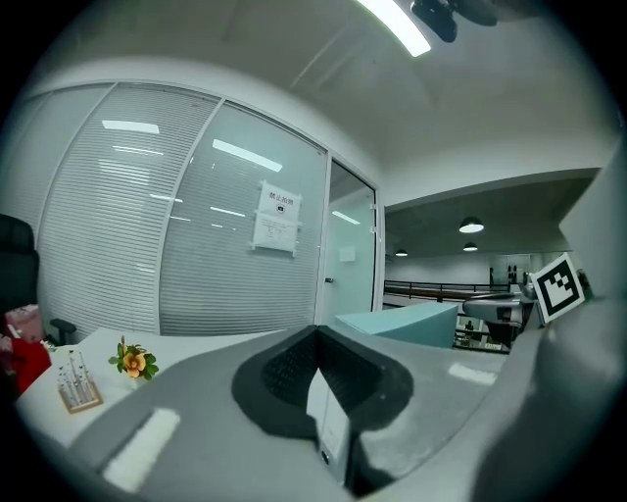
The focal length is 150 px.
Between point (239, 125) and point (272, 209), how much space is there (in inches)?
28.36

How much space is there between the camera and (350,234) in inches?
83.06

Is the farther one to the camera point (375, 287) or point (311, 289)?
point (375, 287)

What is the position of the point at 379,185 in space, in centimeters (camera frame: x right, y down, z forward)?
(90.9, -95.9, 189.6)

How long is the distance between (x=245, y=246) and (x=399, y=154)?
7.915 ft

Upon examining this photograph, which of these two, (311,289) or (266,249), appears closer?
(266,249)

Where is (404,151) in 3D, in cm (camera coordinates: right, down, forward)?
(131.1, -151.0, 174.2)

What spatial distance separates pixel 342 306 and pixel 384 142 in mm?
2717

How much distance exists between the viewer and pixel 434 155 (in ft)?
4.592

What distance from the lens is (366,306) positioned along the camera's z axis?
1.745 m

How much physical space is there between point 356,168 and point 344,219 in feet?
2.668

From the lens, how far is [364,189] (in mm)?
1882

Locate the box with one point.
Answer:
(403, 322)

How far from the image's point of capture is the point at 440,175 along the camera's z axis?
53.56 inches

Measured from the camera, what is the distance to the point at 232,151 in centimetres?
81.9

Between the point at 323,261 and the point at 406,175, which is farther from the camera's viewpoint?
the point at 406,175

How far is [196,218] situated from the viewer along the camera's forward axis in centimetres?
70.8

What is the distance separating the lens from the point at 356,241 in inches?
79.22
